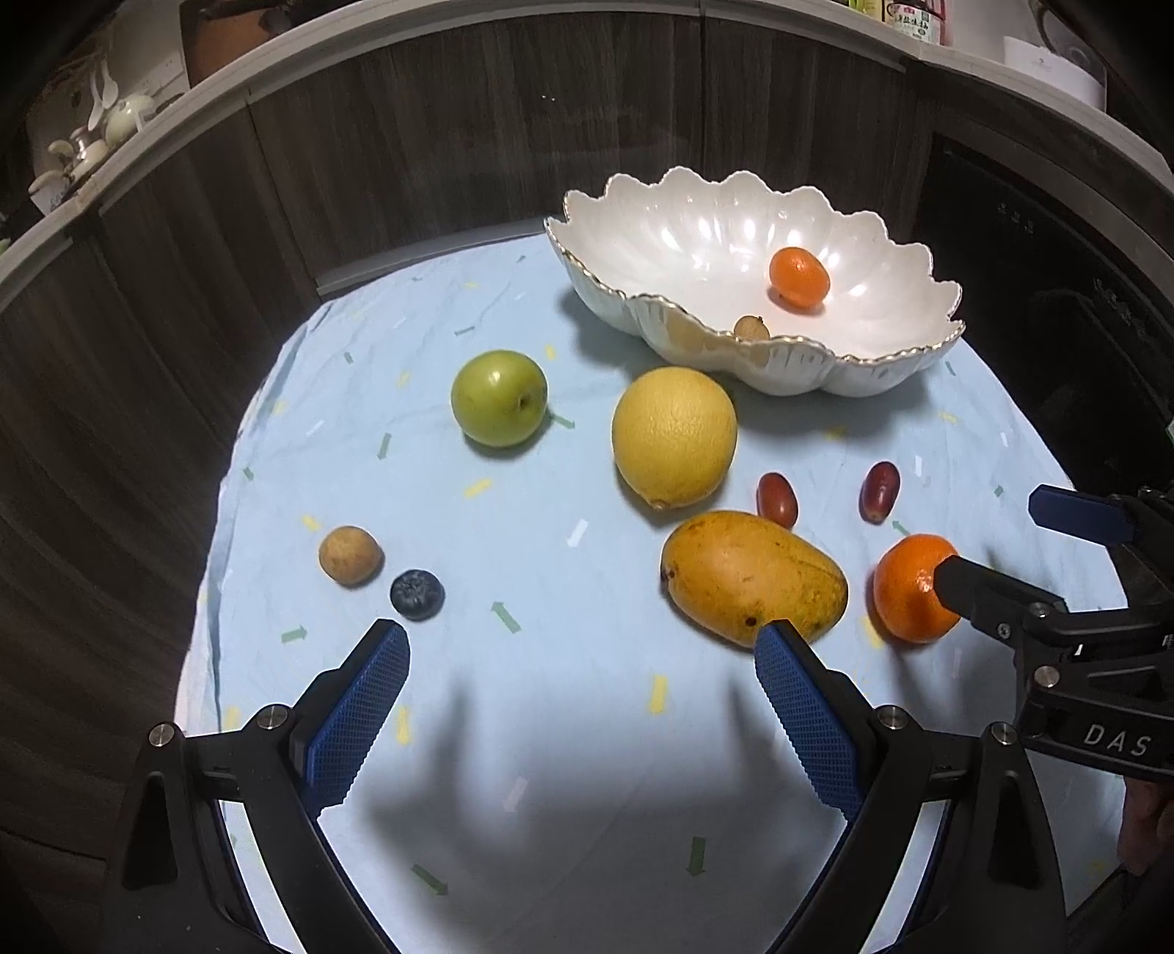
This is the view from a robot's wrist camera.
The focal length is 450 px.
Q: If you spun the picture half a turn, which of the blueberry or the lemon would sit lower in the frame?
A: The lemon.
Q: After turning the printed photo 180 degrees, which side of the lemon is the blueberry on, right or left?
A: Right.
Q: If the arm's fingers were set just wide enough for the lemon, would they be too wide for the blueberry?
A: Yes.
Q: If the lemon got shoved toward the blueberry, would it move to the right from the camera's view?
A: No.
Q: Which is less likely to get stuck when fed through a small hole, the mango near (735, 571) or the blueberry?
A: The blueberry.
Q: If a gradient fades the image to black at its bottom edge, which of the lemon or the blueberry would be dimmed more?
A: The blueberry.
